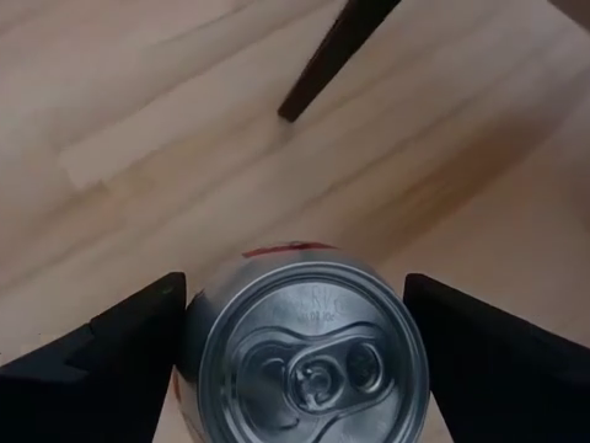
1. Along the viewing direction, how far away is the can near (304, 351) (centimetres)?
8.8 centimetres
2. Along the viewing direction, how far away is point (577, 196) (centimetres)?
26.4 centimetres
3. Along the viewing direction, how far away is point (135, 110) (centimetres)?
19.4 centimetres
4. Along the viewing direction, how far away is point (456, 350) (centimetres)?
8.5 centimetres
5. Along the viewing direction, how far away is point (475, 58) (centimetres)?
25.1 centimetres
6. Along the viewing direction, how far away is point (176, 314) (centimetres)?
9.1 centimetres
